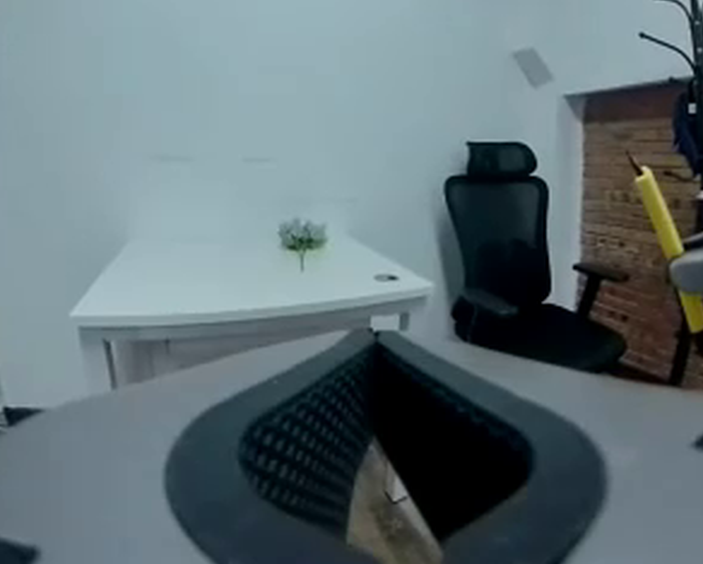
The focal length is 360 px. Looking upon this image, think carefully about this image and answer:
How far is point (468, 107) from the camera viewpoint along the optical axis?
58.83 inches

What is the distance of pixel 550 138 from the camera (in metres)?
1.596

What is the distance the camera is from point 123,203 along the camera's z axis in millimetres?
1133

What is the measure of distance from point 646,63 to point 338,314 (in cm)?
162.6

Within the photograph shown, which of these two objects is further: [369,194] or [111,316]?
[369,194]

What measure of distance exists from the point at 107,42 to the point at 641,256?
242.0cm

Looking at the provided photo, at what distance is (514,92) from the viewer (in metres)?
1.570

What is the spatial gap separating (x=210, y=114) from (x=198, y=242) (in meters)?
0.449

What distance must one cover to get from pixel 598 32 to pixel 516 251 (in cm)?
114.1

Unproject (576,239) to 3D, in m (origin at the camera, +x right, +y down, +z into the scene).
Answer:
(1.210, -0.162, 1.787)

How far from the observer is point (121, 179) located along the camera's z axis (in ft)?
3.619

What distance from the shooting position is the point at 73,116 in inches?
38.39

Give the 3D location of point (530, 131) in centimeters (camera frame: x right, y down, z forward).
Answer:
(96.1, -74.8, 167.5)

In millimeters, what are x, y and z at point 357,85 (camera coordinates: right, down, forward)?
(17, -760, 1279)

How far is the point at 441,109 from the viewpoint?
1.446 m

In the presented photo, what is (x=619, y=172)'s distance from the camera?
1482mm

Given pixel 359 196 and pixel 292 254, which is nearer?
pixel 292 254

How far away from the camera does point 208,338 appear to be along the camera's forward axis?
2.606ft

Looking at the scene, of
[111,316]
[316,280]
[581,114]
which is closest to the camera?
[111,316]

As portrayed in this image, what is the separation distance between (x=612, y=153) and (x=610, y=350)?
3.241 ft

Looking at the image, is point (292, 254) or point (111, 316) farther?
point (292, 254)

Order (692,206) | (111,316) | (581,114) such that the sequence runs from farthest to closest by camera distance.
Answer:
(581,114)
(692,206)
(111,316)

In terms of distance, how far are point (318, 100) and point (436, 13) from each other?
0.725 metres
